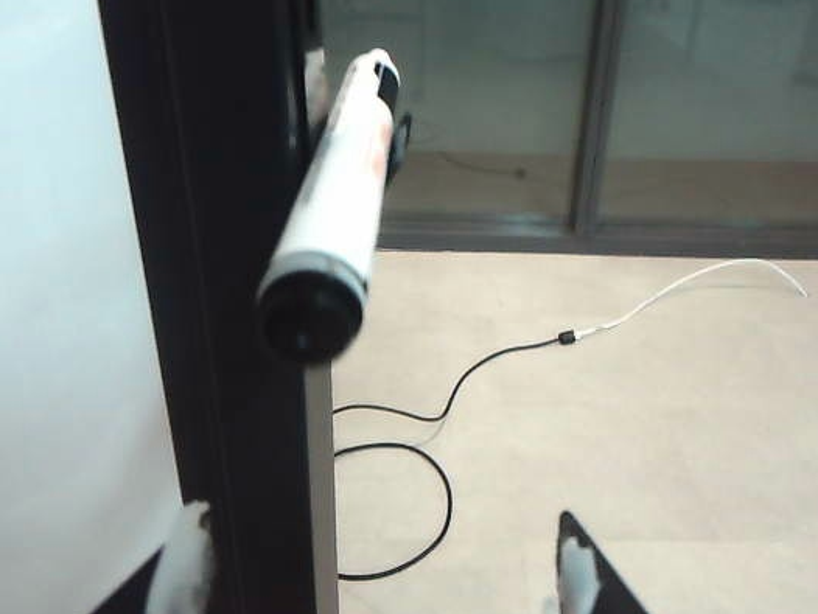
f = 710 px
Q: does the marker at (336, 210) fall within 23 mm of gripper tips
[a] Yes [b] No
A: [b] No
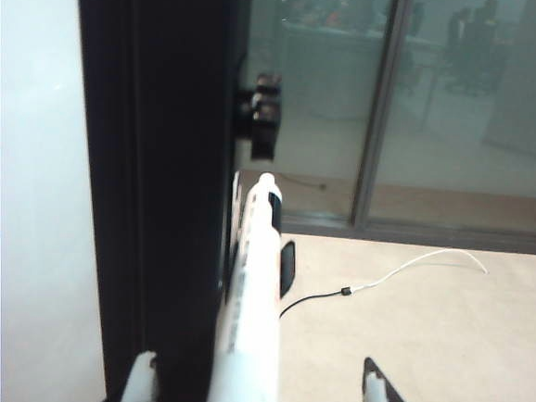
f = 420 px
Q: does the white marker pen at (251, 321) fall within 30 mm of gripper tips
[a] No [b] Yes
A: [b] Yes
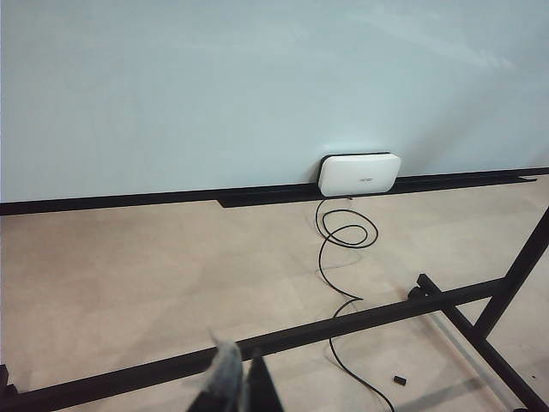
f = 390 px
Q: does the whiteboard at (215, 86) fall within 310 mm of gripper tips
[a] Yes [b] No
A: [b] No
